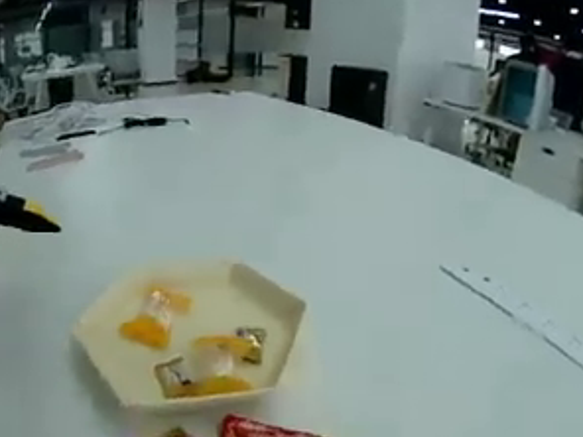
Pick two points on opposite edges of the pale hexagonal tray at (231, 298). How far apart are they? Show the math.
Physical span ≈ 20.6 cm
Edges: (85, 348), (300, 324)
Span in pixels = √((300 - 85)² + (348 - 324)²) = 216 px
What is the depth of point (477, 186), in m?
0.878
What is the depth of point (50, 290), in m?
0.448
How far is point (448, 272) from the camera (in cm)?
52.9
